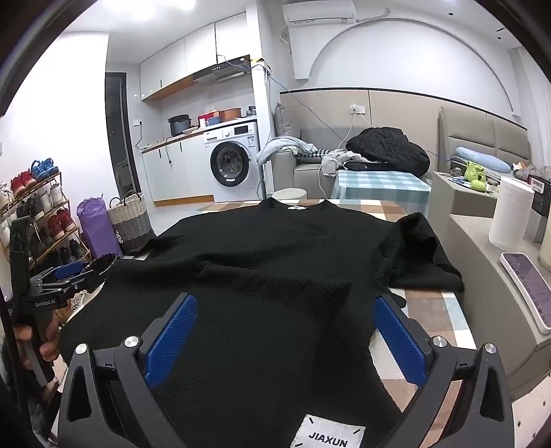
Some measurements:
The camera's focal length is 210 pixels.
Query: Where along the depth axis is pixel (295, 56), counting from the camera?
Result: 217.2 centimeters
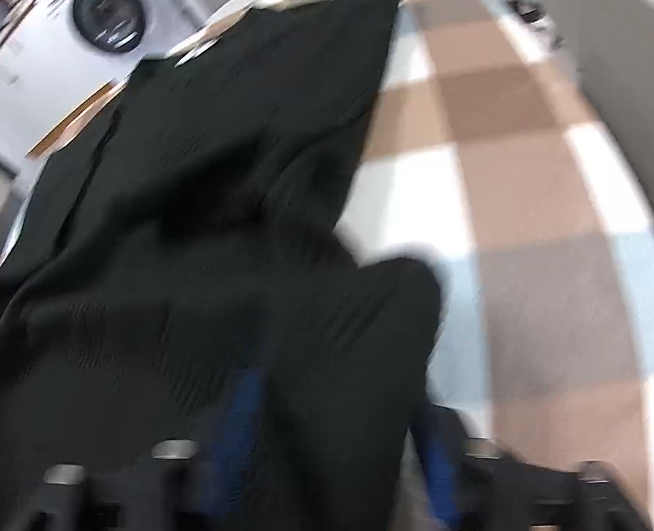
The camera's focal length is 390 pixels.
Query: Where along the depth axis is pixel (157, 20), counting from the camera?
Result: 177.0 centimeters
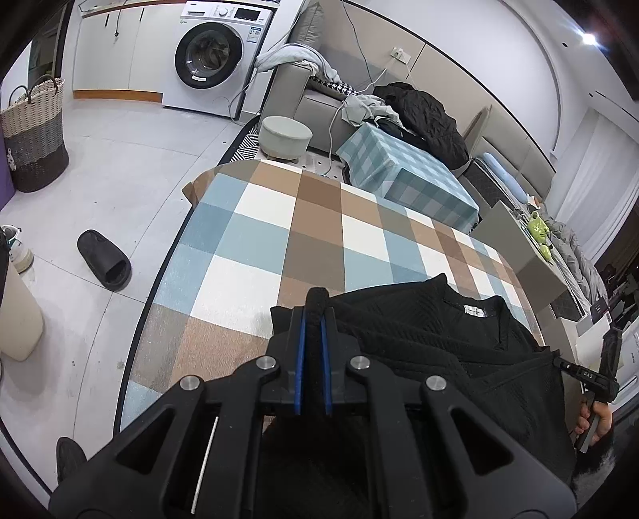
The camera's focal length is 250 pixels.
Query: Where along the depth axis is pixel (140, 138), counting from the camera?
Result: 117.9 centimeters
